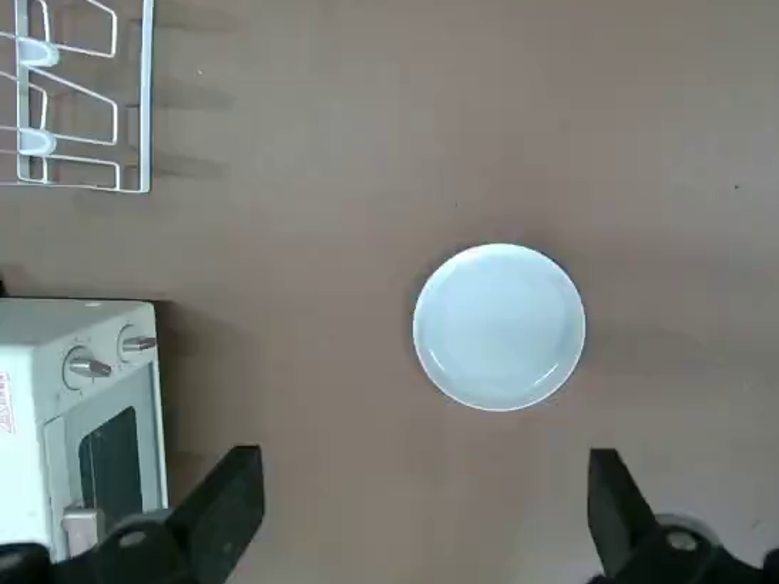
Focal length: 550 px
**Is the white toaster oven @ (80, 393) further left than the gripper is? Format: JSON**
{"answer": true}

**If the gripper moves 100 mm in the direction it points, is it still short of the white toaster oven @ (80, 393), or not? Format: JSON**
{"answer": true}

